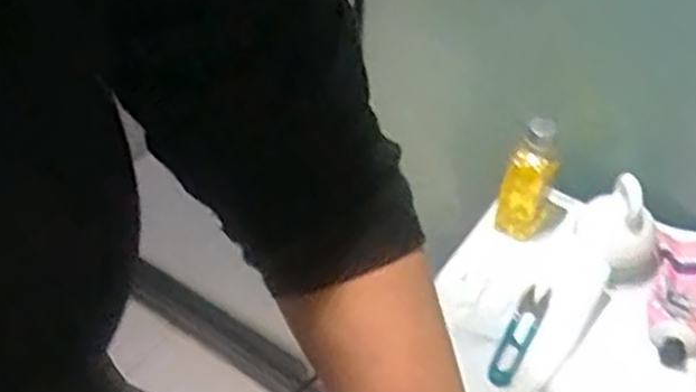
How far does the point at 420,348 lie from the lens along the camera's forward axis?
40.6 centimetres

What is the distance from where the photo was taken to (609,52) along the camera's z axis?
780 millimetres

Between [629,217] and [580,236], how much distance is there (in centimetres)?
4.3

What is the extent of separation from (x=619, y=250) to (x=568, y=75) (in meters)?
0.203

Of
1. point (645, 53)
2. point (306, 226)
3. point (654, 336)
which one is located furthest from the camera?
point (645, 53)

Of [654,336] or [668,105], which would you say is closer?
[654,336]

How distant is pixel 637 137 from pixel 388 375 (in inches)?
20.79

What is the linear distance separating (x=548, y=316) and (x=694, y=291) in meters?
0.131

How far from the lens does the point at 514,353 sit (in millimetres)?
679

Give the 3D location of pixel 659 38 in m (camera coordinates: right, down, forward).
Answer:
(0.276, -0.139, 0.747)

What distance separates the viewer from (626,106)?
0.813m

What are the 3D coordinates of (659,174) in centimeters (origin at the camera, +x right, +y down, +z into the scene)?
(30.9, -2.2, 83.7)

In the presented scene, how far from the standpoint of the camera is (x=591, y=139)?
2.779 feet

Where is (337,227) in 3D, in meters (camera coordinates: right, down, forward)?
(-0.005, 0.015, 0.395)

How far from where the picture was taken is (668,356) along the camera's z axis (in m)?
0.676

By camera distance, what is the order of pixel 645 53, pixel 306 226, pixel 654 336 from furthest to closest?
pixel 645 53
pixel 654 336
pixel 306 226

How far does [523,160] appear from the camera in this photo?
73.0 cm

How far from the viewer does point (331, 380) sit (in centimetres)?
41.8

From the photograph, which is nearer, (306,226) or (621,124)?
(306,226)

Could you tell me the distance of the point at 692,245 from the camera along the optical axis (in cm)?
75.2

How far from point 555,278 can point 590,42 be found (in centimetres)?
22.8

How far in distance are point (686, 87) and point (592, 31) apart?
0.102m

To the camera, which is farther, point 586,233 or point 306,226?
point 586,233
